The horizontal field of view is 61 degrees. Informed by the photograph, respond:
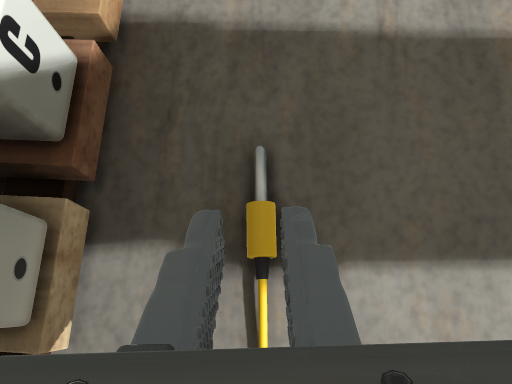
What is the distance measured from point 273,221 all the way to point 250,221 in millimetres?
11

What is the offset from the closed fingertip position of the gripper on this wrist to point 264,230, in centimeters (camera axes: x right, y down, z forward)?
(0.5, 0.3, 3.8)

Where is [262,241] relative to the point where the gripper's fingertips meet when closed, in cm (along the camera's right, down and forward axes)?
(0.4, 0.8, 3.6)

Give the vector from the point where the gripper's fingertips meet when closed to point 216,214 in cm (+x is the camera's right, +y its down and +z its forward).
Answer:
(-1.3, -0.7, -0.8)

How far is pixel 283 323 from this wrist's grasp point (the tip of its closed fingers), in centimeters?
6.3

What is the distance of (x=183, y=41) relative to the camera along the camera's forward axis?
9.61 inches

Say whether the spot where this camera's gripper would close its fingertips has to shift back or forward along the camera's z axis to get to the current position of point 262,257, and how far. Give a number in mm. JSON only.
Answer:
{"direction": "forward", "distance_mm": 37}

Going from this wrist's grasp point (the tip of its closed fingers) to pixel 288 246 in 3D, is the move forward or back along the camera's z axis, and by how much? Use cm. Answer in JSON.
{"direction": "back", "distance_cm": 3.1}

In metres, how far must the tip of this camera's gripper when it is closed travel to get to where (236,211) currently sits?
0.055

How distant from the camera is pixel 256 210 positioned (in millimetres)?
203

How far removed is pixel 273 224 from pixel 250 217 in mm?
11

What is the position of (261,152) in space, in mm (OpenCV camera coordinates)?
(3, -20, 215)

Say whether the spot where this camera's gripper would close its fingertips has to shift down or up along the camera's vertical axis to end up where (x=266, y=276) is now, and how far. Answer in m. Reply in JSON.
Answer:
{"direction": "down", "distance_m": 0.024}

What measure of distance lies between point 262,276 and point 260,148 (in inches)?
2.47

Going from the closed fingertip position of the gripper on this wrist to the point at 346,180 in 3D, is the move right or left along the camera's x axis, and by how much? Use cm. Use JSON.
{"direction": "right", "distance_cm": 4.7}

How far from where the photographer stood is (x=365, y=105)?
23.0 cm

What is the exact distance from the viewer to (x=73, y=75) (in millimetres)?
192

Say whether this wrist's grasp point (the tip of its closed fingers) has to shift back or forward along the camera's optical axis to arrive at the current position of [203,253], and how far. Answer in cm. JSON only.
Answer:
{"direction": "back", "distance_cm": 3.3}

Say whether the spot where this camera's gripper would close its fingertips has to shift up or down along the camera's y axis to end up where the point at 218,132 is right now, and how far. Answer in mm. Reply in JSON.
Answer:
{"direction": "up", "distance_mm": 46}

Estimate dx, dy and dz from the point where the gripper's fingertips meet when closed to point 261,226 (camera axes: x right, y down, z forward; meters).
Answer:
(0.004, 0.001, 0.038)
